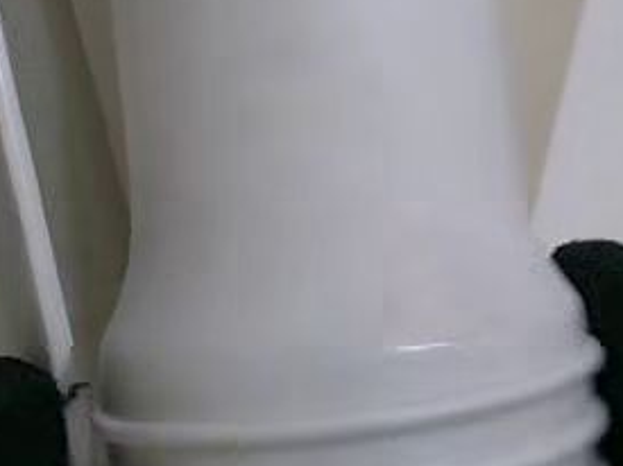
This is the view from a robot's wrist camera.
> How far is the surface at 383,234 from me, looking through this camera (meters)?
0.077 m.
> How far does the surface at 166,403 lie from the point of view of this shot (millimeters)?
78 mm.
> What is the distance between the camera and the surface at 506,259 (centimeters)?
7.9 cm.
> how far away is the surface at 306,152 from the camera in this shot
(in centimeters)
7.9 cm.
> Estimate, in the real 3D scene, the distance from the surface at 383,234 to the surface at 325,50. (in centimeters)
1.7 cm.
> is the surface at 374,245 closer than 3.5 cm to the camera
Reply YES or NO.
NO.
